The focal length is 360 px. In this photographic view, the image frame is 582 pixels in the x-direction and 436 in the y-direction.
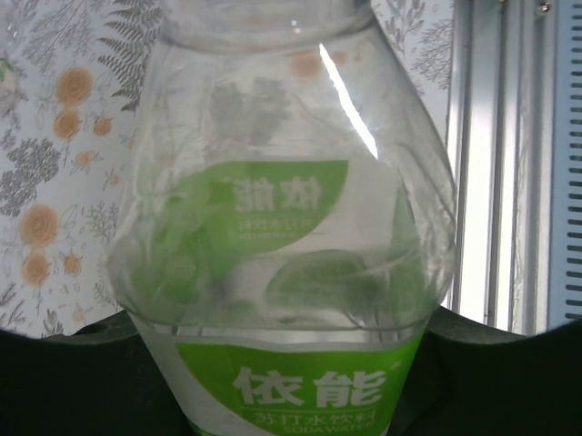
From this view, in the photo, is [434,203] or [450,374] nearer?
[450,374]

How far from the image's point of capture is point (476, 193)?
309 millimetres

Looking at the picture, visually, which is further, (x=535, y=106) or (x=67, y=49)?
(x=67, y=49)

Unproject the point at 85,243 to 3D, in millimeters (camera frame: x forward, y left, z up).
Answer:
(341, 195, -24)

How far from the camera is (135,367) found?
0.214 feet

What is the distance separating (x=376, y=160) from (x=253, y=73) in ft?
0.493

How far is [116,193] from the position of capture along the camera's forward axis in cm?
34.4

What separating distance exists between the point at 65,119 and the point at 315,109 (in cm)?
25.5

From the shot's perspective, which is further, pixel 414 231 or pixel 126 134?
pixel 126 134

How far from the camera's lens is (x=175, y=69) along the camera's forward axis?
14.13 inches

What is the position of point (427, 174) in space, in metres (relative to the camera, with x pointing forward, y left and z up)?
(0.321, -0.127, 0.040)

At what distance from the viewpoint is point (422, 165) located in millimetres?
323

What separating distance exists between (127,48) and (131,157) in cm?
11.7

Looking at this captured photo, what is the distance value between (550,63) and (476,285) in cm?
21.2

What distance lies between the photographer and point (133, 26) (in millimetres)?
367

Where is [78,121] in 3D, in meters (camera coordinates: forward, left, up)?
(0.359, 0.212, 0.099)

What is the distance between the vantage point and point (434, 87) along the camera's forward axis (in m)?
0.326

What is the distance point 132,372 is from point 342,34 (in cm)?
36.9

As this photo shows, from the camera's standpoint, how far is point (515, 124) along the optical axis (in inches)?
12.35

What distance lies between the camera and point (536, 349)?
4.5 centimetres

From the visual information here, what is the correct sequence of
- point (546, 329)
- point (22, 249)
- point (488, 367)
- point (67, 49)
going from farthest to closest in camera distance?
point (67, 49) → point (22, 249) → point (546, 329) → point (488, 367)

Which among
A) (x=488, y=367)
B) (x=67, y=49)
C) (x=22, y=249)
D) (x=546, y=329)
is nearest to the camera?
(x=488, y=367)

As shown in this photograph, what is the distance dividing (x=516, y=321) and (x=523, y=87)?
20.6 cm
